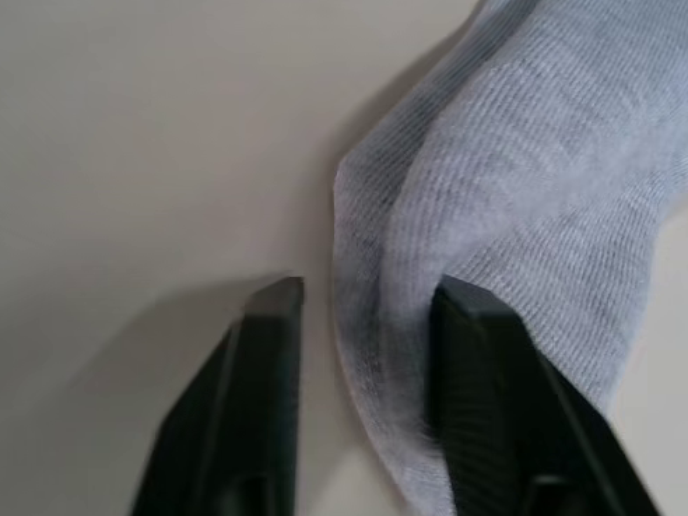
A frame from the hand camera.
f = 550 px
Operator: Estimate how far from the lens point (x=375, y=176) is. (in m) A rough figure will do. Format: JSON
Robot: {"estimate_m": 0.10}
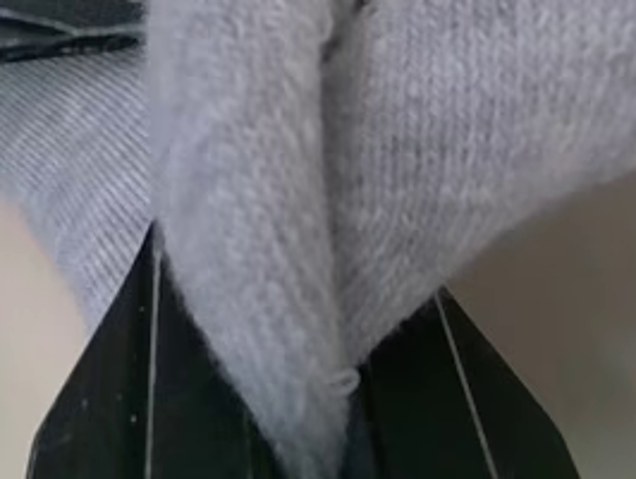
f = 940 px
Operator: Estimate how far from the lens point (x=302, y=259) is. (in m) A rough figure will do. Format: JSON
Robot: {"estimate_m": 0.06}
